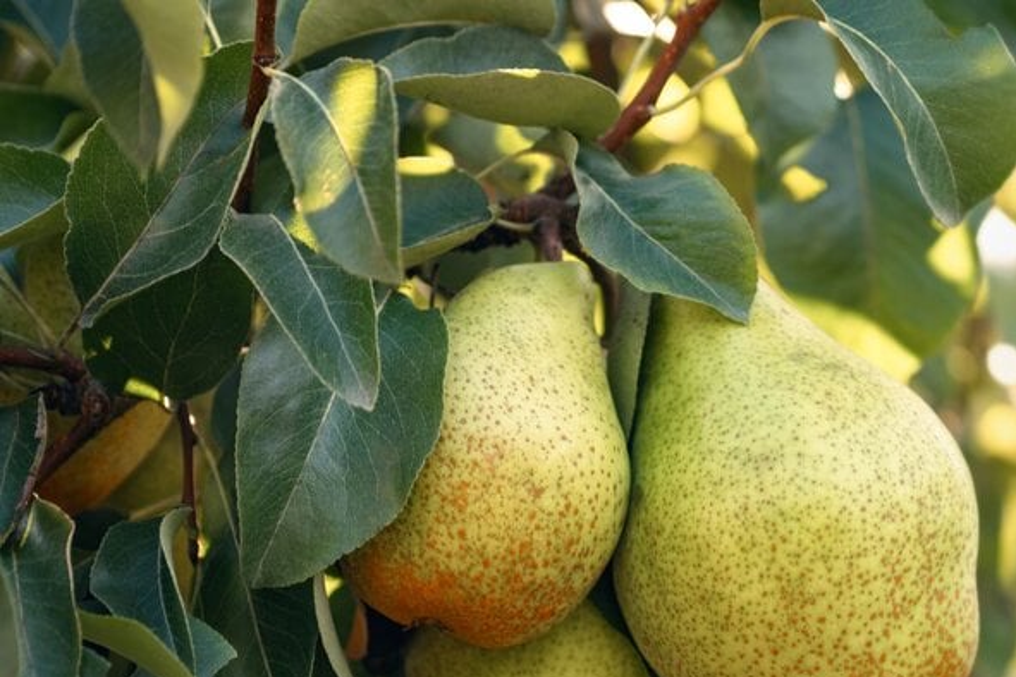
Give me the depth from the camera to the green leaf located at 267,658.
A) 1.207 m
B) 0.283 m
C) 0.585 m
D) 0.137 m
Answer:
C
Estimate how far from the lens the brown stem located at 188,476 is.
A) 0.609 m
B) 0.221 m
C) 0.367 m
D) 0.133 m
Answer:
A
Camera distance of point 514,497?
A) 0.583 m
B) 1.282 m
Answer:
A
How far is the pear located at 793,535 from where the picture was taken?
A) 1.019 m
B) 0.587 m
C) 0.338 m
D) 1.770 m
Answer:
B
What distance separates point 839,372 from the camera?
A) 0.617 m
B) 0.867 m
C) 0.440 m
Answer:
A
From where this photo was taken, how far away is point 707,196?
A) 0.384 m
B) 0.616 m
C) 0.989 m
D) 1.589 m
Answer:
B
